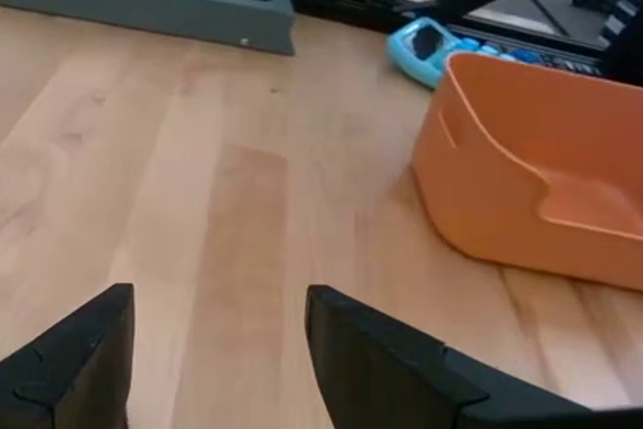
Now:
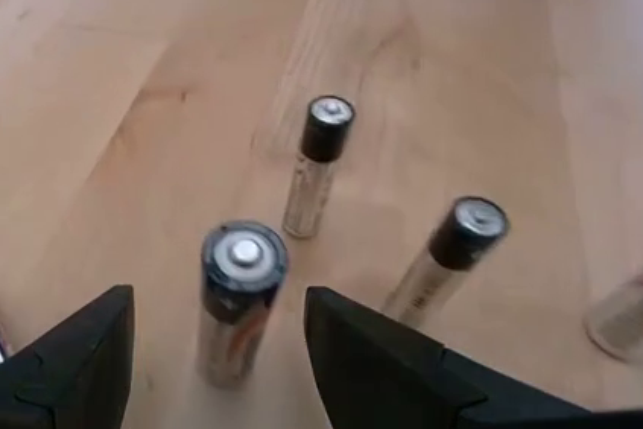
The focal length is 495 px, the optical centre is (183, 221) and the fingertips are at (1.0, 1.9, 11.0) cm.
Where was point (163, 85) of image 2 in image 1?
out of view
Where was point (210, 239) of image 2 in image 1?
out of view
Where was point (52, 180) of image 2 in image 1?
out of view
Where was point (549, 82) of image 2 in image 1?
[113, 246]
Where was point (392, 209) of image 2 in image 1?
out of view
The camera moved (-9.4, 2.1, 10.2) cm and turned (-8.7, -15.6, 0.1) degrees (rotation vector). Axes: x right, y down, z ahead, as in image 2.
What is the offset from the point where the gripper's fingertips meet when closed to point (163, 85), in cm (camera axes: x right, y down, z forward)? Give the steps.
Match in image 1: out of view, so can't triangulate
Depth by eye ≈ 17.9 cm
Right of the camera = (x - centre x) × depth / focal length = (163 - 183) × 17.9 / 495 = -0.7 cm
Down from the camera = (y - centre y) × depth / focal length = (85 - 221) × 17.9 / 495 = -4.9 cm
From the fingertips = (right, down, depth) - fingertips = (-0.7, -4.9, 17.9) - (1.0, 1.9, 11.0) = (-1.7, -6.8, 6.9) cm
Between the fingers? no
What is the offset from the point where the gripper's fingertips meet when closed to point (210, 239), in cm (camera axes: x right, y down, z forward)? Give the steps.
Match in image 1: out of view, so can't triangulate
Depth by eye ≈ 8.2 cm
Right of the camera = (x - centre x) × depth / focal length = (210 - 183) × 8.2 / 495 = 0.4 cm
Down from the camera = (y - centre y) × depth / focal length = (239 - 221) × 8.2 / 495 = 0.3 cm
From the fingertips = (right, down, depth) - fingertips = (0.4, 0.3, 8.2) - (1.0, 1.9, 11.0) = (-0.6, -1.6, -2.8) cm
Between the fingers? no
